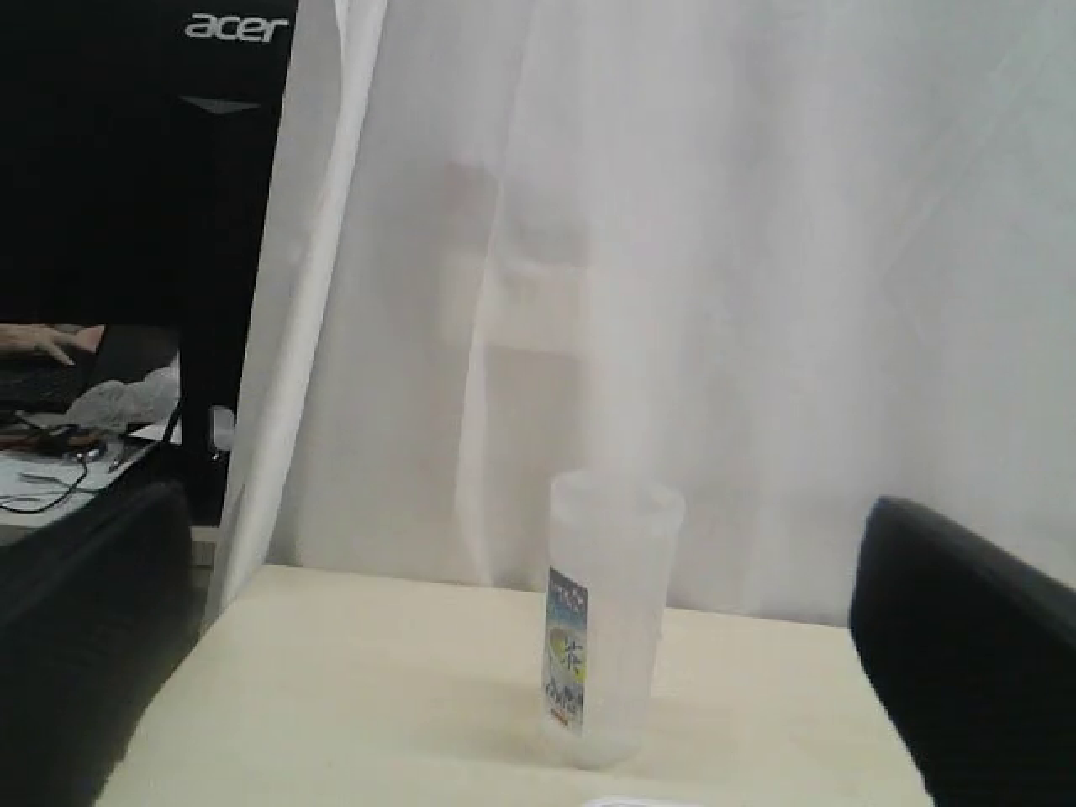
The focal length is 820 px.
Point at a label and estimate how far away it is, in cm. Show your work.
Pixel: (565, 601)
Edge pixels: (563, 725), (567, 577)
Apparent span = sqrt((567 - 563)**2 + (725 - 577)**2) = 148 px
True span ~ 9.5 cm
Distance = focal length * true span / apparent span = 820 * 9.5 / 148 = 52.6 cm
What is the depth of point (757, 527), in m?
0.708
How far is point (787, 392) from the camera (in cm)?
67.5
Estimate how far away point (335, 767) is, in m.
0.497
